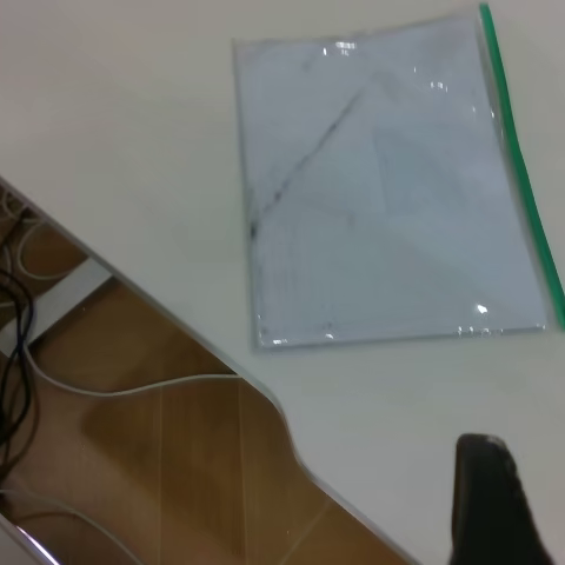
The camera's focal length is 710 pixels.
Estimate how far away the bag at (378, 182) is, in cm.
58.9
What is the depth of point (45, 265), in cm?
154.4
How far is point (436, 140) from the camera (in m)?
0.614
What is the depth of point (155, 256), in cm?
54.4
